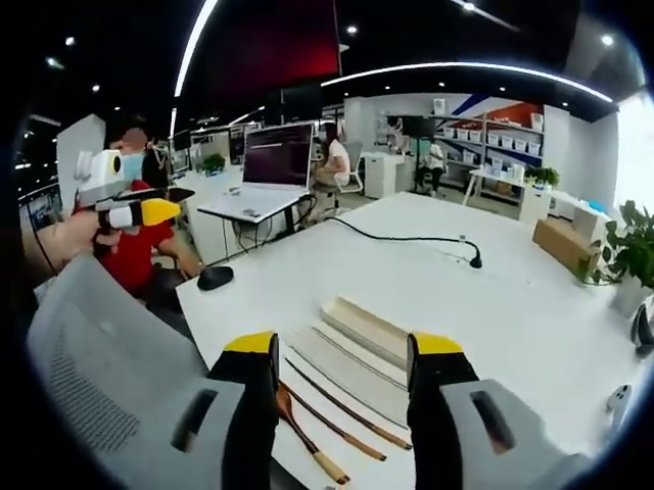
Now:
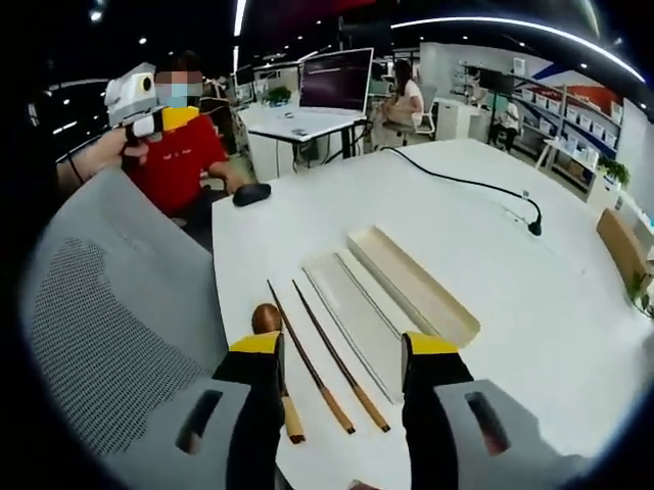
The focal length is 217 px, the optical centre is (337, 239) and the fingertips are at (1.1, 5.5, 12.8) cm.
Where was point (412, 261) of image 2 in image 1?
[379, 320]
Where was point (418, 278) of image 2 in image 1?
[389, 332]
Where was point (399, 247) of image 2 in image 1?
[364, 310]
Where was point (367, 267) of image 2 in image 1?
[344, 334]
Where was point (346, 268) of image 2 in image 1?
[327, 338]
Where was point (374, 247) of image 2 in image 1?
[344, 315]
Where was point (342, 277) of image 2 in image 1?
[326, 345]
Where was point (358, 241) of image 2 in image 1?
[330, 313]
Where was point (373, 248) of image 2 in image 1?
[344, 316]
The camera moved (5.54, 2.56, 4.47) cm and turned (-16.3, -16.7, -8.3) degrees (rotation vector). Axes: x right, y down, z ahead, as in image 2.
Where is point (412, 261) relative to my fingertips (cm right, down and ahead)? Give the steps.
Match in image 1: (379, 320)
Lens distortion: too large to triangulate
Depth by eye ≈ 28.8 cm
Right of the camera ≈ 10.3 cm
Down from the camera ≈ 3.2 cm
From the fingertips = (right, down, depth) - fingertips = (10.3, 3.2, 28.8) - (1.1, 5.5, 12.8) = (9.2, -2.3, 16.0) cm
Between the fingers? no
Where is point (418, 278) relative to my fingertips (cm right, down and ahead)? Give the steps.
Match in image 1: (389, 332)
Lens distortion: small
Corrected for the turn = (389, 332) rotated by (16.3, 16.7, 8.3) degrees = (445, 282)
Parallax in x = 445 - 418 = 27 px
Pixels from centre = 445 - 337 = 108 px
Depth = (focal length · move right - pixels from centre · move ahead) / parallax = (217 · 5.54 - 108 · 4.47) / 27 = (1202.18 - 482.76) / 27 = 719.42 / 27 = 26.6 cm
Right of the camera ≈ 10.5 cm
Down from the camera ≈ 5.1 cm
From the fingertips = (right, down, depth) - fingertips = (10.5, 5.1, 26.6) - (1.1, 5.5, 12.8) = (9.4, -0.4, 13.8) cm
Between the fingers? no
